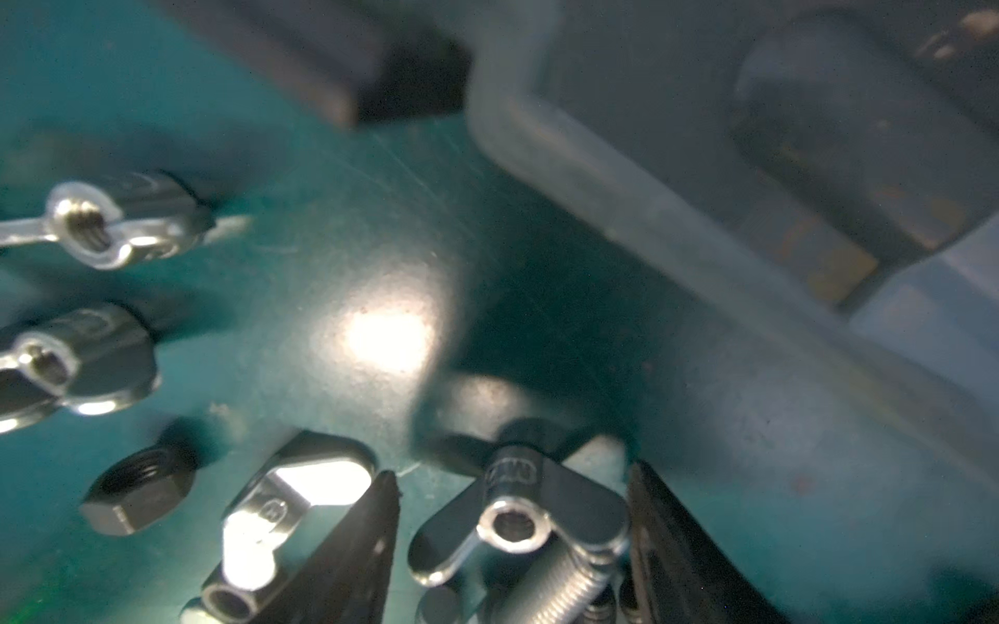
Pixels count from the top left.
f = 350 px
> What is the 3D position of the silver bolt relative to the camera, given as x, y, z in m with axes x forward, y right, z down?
[0.093, 0.016, 0.073]
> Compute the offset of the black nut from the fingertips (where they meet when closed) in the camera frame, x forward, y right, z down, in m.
[0.005, -0.104, 0.003]
